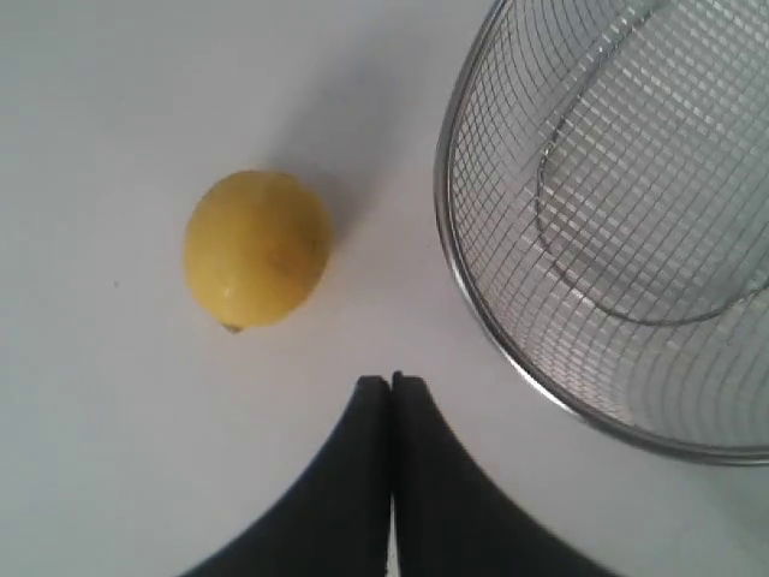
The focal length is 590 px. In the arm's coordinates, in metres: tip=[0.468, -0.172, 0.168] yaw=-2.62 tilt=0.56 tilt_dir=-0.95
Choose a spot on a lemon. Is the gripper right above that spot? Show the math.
Lemon: pixel (260, 235)
Spot straight below the gripper: (406, 396)
Error right in the picture ≈ -0.056 m
Error up in the picture ≈ 0.062 m
Picture right, in the arm's axes = (cos(yaw), sin(yaw)) = (cos(-2.62), sin(-2.62)) = (-0.867, -0.498)
Picture up, in the arm's axes = (-sin(yaw), cos(yaw)) = (0.498, -0.867)
Move = error right * picture right + error up * picture up = -0.056 * (-0.867, -0.498) + 0.062 * (0.498, -0.867) = (0.079, -0.026) m
Goal = tip + move = (0.468, -0.172) + (0.079, -0.026) = (0.547, -0.198) m
Length of the move = sqrt(0.079^2 + (-0.026)^2) = 0.083 m
Lined up (within 0.02 m)? 0.083 >= 0.02, so no
